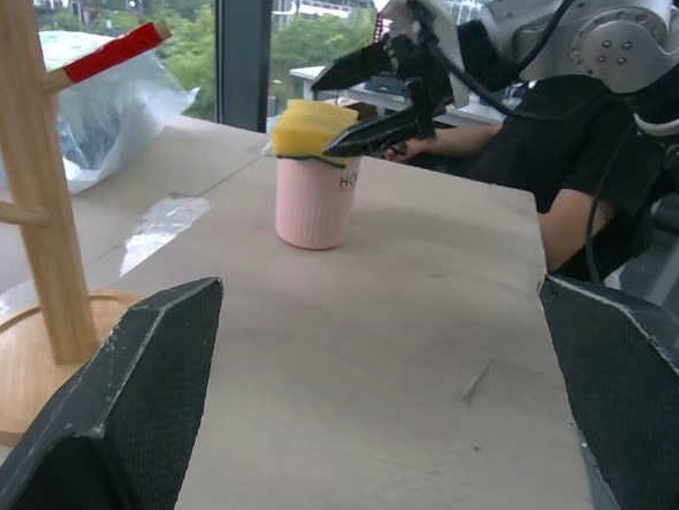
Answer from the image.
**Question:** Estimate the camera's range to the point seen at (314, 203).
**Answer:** 40.2 cm

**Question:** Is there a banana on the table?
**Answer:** No, there isn't.

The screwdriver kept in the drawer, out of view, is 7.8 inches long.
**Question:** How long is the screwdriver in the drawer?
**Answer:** 7.8 inches

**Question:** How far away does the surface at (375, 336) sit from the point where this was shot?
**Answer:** 33.5 cm

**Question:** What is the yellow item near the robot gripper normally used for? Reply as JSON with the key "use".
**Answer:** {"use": "scrubbing and cleaning dishes or surfaces"}

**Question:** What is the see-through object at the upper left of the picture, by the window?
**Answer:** A clear plastic bag

